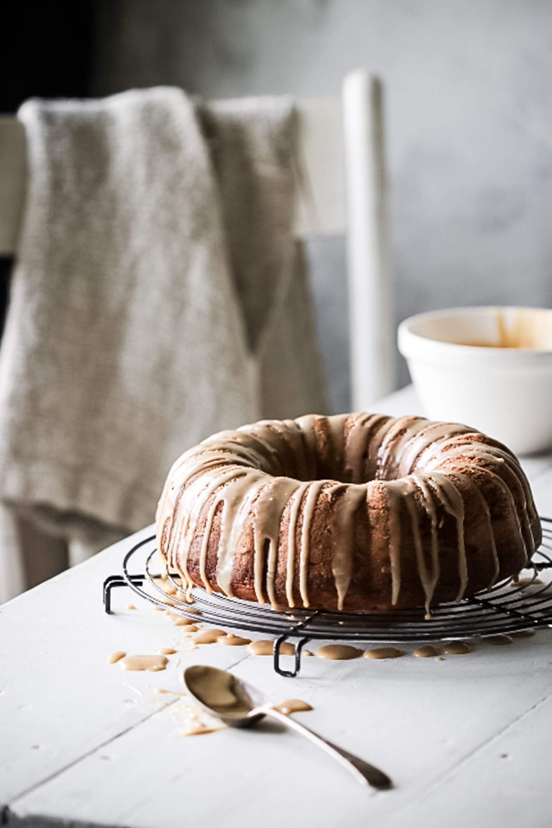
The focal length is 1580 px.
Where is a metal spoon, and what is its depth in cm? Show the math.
Location: (256, 707)
Edge pixels: (183, 672), (390, 783)
Size in pixels = sqrt((390 - 183)**2 + (783 - 672)**2) = 235 px
Real size ~ 13.2 cm
Distance from the camera = focal length * real size / size in pixels = 1580 * 13.2 / 235 = 88.7 cm
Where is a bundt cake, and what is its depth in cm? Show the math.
Location: (348, 512)
Edge pixels: (156, 516), (534, 512)
Size in pixels = sqrt((534 - 156)**2 + (516 - 512)**2) = 378 px
Real size ~ 23.2 cm
Distance from the camera = focal length * real size / size in pixels = 1580 * 23.2 / 378 = 97.0 cm
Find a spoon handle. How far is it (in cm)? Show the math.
Location: (332, 749)
Edge pixels: (255, 708), (391, 786)
Size in pixels = sqrt((391 - 255)**2 + (786 - 708)**2) = 157 px
Real size ~ 8.1 cm
Distance from the camera = focal length * real size / size in pixels = 1580 * 8.1 / 157 = 81.5 cm
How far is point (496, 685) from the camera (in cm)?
90.8
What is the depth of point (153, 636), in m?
0.979
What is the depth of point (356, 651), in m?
0.954
